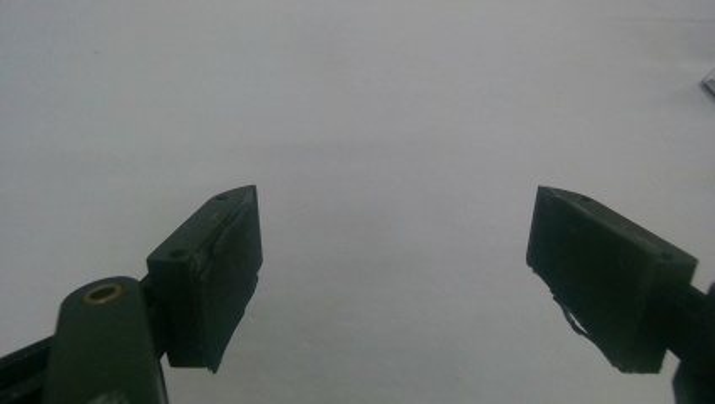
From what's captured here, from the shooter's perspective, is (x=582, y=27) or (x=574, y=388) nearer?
(x=574, y=388)

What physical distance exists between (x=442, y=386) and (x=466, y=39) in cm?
21.0

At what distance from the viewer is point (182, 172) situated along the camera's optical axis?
160mm

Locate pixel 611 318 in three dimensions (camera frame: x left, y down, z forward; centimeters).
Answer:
(-5.4, 2.5, 7.7)

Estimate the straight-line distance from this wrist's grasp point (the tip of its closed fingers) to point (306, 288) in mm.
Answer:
50

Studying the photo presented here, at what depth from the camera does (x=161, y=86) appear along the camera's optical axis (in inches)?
7.34

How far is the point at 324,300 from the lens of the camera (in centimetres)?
13.7

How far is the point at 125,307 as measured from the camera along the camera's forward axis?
59 millimetres

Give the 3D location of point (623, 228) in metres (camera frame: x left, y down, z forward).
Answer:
(-0.056, 0.005, 0.077)

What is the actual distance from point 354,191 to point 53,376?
12.7 cm

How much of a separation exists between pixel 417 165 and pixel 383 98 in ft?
0.158

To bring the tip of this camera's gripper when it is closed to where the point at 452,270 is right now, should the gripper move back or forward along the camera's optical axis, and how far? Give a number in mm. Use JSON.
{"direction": "forward", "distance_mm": 37}

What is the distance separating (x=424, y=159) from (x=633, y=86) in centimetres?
16.4

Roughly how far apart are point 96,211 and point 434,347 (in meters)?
0.142

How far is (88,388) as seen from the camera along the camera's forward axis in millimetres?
44

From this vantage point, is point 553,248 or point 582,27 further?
point 582,27

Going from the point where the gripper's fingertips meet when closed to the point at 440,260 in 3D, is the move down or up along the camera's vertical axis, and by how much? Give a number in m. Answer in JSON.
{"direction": "down", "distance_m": 0.022}

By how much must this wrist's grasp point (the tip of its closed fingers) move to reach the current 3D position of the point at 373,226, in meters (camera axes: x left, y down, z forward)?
(0.003, 0.008, 0.045)

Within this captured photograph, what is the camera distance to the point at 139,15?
0.704 feet

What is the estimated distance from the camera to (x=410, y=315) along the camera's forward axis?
0.449 feet

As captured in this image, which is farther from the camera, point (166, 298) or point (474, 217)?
point (474, 217)

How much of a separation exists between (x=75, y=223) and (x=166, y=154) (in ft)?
0.146

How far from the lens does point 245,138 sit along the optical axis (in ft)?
0.572

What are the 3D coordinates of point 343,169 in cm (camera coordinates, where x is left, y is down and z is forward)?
(0.7, -1.5, 17.1)

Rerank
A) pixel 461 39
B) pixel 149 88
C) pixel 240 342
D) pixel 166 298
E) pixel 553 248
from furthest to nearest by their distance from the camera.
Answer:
pixel 461 39, pixel 149 88, pixel 240 342, pixel 553 248, pixel 166 298

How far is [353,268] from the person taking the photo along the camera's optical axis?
145mm

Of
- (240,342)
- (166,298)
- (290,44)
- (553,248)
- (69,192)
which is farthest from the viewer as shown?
(290,44)
